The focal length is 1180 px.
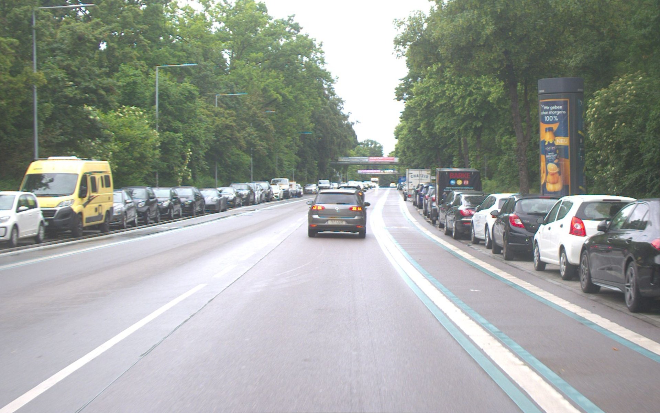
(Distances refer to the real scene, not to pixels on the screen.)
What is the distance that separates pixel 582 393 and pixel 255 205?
65.3 m

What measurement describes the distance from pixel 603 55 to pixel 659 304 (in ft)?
134

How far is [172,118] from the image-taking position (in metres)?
68.6

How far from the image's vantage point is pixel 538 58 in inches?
1727

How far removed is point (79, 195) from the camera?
3694 cm

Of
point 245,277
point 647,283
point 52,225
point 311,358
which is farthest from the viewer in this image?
point 52,225

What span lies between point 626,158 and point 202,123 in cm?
2839

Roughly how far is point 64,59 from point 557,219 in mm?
31869

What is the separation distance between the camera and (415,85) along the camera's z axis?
7858 centimetres

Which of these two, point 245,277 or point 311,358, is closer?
point 311,358

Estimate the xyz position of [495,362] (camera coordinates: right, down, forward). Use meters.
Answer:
(1.49, 1.42, 10.49)

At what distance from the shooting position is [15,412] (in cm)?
794

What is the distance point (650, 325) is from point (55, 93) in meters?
35.9

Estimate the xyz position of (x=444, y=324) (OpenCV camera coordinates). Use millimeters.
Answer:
(1324, 1378, 13369)

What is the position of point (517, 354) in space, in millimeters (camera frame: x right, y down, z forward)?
(1781, 1419, 11073)

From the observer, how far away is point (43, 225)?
1304 inches

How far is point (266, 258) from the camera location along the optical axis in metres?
24.8

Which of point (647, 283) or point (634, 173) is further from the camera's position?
point (634, 173)

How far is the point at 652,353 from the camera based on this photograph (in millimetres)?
11284

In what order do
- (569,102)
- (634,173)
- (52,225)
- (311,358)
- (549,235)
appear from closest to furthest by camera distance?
(311,358) < (549,235) < (52,225) < (569,102) < (634,173)

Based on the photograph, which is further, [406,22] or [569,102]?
[406,22]

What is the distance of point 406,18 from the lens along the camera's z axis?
1709 inches

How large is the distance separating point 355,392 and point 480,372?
1.48m
